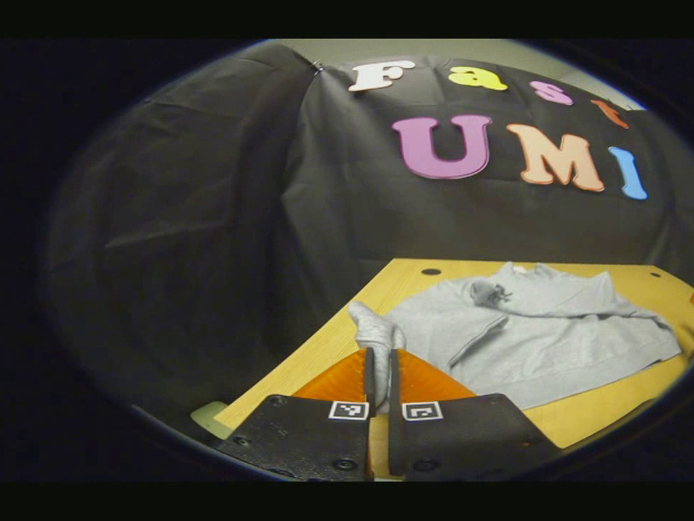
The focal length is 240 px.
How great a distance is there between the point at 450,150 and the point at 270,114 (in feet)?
1.872

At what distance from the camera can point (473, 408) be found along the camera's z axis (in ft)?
0.183

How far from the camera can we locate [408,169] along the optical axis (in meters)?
0.655

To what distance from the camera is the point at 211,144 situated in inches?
15.20

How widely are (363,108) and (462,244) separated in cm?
63.1

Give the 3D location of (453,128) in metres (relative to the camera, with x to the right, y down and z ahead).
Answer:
(0.310, -0.476, 0.555)

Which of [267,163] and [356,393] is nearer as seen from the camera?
[356,393]

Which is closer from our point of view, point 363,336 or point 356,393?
point 356,393

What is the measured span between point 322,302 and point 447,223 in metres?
0.584

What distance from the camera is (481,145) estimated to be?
53.7 cm

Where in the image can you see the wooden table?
(596, 416)

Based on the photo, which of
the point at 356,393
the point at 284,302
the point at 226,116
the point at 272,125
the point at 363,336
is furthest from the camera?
the point at 284,302

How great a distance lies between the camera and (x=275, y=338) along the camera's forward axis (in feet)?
2.415

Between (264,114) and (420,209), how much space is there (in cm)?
59.6

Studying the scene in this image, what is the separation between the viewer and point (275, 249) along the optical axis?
30.17 inches

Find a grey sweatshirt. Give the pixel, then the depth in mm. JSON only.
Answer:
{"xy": [546, 340], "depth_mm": 200}

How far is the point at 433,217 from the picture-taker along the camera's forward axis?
2.209 feet

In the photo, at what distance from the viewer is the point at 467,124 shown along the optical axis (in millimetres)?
528

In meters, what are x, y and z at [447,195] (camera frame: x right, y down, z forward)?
(0.300, -0.232, 0.635)
